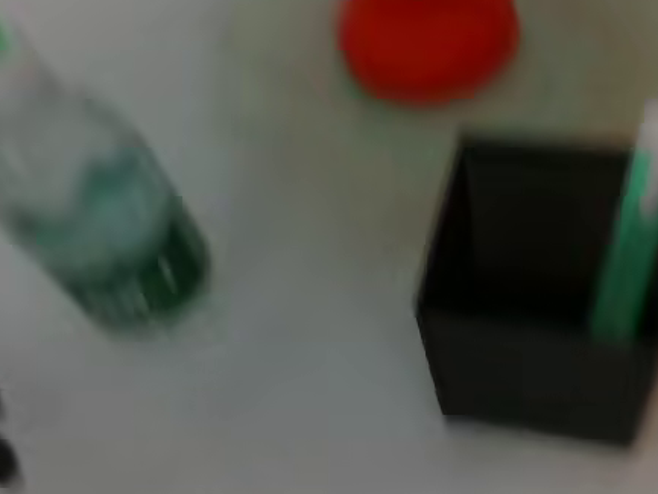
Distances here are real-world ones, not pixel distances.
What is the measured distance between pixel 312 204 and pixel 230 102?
0.326 ft

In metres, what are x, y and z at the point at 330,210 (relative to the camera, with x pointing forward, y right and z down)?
(0.462, 0.001, -0.018)

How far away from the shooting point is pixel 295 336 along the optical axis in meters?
0.421

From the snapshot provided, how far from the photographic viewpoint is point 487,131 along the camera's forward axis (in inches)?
18.44

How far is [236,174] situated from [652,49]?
0.746 feet

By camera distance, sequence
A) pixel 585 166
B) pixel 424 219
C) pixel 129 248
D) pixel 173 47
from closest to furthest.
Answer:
pixel 585 166 → pixel 129 248 → pixel 424 219 → pixel 173 47

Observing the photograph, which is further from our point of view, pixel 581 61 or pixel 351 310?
pixel 581 61

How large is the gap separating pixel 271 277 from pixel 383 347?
71 mm

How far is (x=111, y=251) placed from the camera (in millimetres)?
377

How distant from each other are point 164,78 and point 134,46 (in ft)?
0.142

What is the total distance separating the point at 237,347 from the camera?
424 millimetres

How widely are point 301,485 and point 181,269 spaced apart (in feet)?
0.364

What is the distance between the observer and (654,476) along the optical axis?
35.1 centimetres

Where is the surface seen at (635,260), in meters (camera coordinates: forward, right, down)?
(0.319, 0.106, 0.005)

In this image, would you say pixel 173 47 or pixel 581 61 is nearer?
pixel 581 61

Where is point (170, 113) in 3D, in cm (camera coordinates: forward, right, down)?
(53.5, -9.2, -7.8)

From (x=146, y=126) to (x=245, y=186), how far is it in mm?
86

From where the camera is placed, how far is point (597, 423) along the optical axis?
1.145 feet

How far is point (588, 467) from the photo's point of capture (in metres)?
0.359

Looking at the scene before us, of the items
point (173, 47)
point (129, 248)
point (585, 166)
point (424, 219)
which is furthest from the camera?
point (173, 47)

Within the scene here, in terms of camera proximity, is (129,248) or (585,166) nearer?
(585,166)

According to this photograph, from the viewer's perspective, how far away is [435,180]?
45.9cm

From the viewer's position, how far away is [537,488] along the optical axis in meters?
0.357
